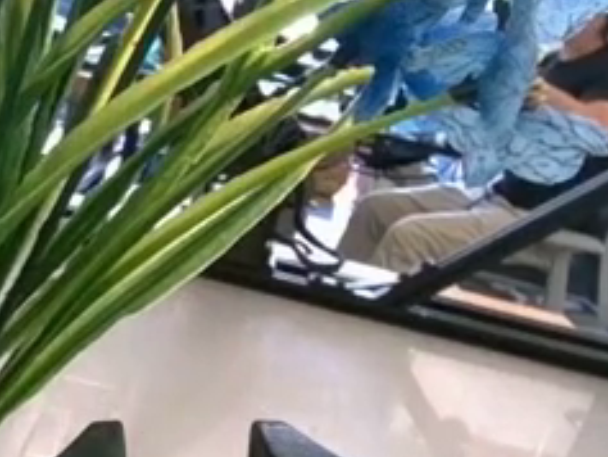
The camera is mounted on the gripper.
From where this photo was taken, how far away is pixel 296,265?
around 800 mm
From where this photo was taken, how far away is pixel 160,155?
around 145 mm
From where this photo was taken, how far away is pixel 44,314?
around 143 mm
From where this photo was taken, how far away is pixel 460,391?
around 673 mm
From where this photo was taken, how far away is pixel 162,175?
around 145 mm
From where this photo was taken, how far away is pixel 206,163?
around 150 mm
